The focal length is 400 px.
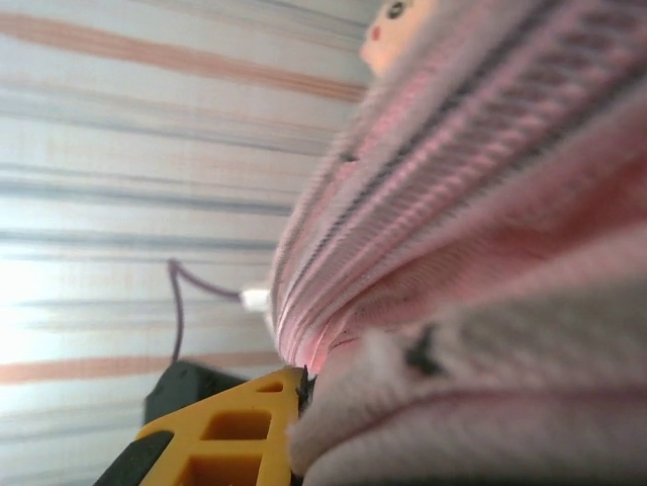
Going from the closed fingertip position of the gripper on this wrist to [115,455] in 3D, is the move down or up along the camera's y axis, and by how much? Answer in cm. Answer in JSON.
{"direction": "down", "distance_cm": 36.2}

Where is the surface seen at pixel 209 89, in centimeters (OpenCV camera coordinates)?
(-19.2, -25.2, 65.3)

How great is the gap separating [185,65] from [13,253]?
15.64 inches

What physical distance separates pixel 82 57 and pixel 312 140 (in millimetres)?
380

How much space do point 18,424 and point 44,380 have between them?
0.09m

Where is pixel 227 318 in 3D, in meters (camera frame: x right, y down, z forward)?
(-0.185, 0.145, 0.748)

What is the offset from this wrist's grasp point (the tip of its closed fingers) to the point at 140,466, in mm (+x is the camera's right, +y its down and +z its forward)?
(-27, -4, -39)

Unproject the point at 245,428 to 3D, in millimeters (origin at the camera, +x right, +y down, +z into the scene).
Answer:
(-15, 34, 72)

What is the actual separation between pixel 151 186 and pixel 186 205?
6.3 centimetres

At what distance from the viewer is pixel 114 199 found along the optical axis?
0.64 meters

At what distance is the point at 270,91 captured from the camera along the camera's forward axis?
2.253ft

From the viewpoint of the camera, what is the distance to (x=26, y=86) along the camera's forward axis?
1.860ft

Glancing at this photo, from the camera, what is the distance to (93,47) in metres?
0.58

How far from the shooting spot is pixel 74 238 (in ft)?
2.07

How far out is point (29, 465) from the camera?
0.68 metres

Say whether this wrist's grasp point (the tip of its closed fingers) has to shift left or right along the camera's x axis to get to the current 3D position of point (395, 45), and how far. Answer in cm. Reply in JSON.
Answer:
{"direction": "right", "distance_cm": 8.0}

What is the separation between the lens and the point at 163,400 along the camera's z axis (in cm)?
28.9

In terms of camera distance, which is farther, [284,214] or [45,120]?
[284,214]

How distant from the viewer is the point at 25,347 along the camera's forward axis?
2.090 ft

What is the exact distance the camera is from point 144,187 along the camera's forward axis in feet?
2.13

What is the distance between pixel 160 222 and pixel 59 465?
1.551ft

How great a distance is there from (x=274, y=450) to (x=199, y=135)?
67.0cm

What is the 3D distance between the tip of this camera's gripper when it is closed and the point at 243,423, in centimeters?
2.7
